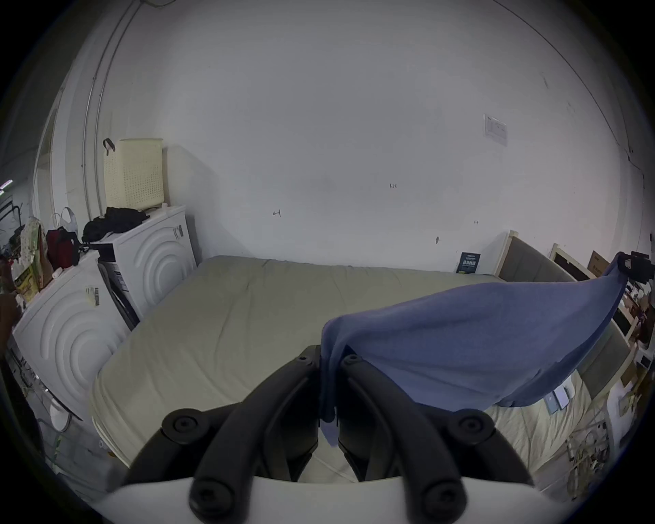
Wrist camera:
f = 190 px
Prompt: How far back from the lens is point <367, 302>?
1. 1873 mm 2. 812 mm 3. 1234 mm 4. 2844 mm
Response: 2

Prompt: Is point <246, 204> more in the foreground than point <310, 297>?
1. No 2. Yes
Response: 1

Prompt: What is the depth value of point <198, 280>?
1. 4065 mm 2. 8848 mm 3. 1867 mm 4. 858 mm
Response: 4

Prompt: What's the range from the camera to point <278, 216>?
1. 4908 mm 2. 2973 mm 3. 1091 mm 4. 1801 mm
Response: 3

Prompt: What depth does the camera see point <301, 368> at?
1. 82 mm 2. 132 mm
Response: 1

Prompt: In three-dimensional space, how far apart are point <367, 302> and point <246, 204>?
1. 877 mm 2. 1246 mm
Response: 1

